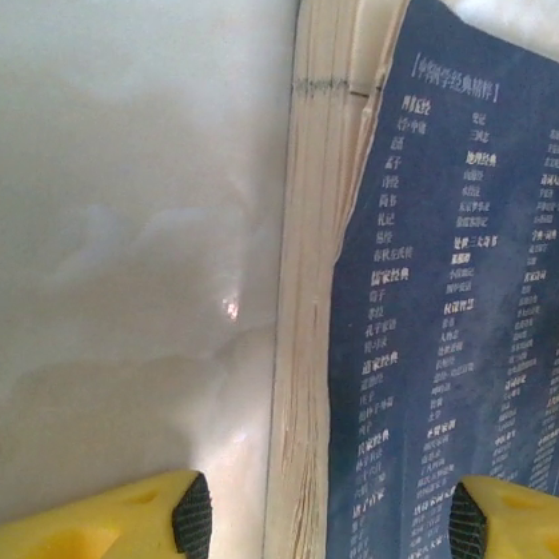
The side of the gripper that the book is on is the right.
Projected onto the approach axis, the distance from the fingertips to the book comes to 3.6cm.
